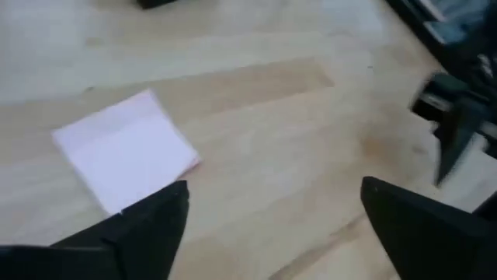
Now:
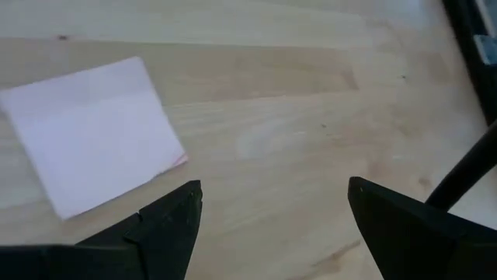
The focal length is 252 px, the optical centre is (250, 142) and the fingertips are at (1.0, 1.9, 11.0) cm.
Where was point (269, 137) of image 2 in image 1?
[266, 133]
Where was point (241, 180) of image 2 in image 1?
[249, 171]
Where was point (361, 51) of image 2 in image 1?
[328, 55]
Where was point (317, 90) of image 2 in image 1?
[297, 92]
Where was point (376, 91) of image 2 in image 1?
[349, 83]
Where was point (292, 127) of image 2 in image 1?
[284, 123]
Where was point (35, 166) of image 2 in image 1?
[85, 182]
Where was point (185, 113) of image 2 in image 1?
[194, 126]
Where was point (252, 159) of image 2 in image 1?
[255, 152]
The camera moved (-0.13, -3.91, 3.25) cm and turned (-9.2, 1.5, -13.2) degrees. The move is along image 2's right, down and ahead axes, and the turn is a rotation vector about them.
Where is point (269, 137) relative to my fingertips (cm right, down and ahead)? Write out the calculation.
In image 1: (266, 133)
Lens distortion: small
With the camera's turn undone = (266, 133) rotated by (9.2, -1.5, 13.2) degrees = (266, 96)
Parallax in y = 96 - 137 = -41 px
Pixels from centre = 96 - 142 = -46 px
Depth = (focal length * move down - pixels from centre * move ahead) / parallax = (252 * (-3.91) - (-46) * 3.25) / (-41) = (-985.32 - (-149.5)) / (-41) = -835.82 / (-41) = 20.4 cm
Right of the camera = (x - centre x) * depth / focal length = (269 - 250) * 20.4 / 252 = 1.5 cm
Down from the camera = (y - centre y) * depth / focal length = (137 - 142) * 20.4 / 252 = -0.4 cm
Offset = (right, down, depth) - fingertips = (1.5, -0.4, 20.4) - (1.0, 1.9, 11.0) = (0.5, -2.3, 9.4) cm
Between the fingers? no
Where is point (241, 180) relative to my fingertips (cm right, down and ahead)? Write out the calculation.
In image 1: (249, 171)
Lens distortion: small
With the camera's turn undone = (249, 171) rotated by (9.2, -1.5, 13.2) degrees = (241, 129)
Parallax in y = 129 - 180 = -51 px
Pixels from centre = 129 - 142 = -13 px
Depth = (focal length * move down - pixels from centre * move ahead) / parallax = (252 * (-3.91) - (-13) * 3.25) / (-51) = (-985.32 - (-42.25)) / (-51) = -943.07 / (-51) = 18.5 cm
Right of the camera = (x - centre x) * depth / focal length = (241 - 250) * 18.5 / 252 = -0.7 cm
Down from the camera = (y - centre y) * depth / focal length = (180 - 142) * 18.5 / 252 = 2.8 cm
Offset = (right, down, depth) - fingertips = (-0.7, 2.8, 18.5) - (1.0, 1.9, 11.0) = (-1.7, 0.9, 7.5) cm
Between the fingers? no
